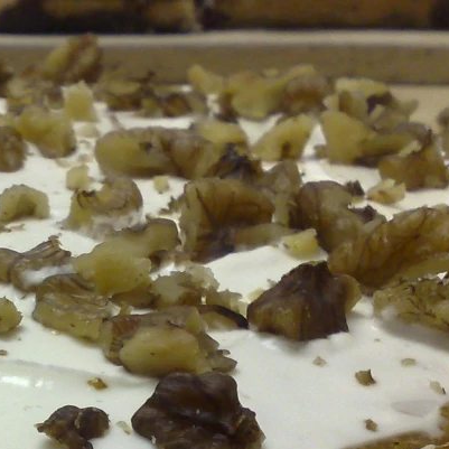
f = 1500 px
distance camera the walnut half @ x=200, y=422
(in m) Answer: The depth is 0.225 m.
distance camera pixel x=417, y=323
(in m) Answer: The depth is 0.259 m.
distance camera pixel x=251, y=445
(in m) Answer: The depth is 0.226 m.
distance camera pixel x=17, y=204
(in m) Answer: The depth is 0.304 m.
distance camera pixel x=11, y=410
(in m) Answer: The depth is 0.234 m.
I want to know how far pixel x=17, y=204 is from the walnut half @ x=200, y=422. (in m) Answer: It's about 0.096 m.
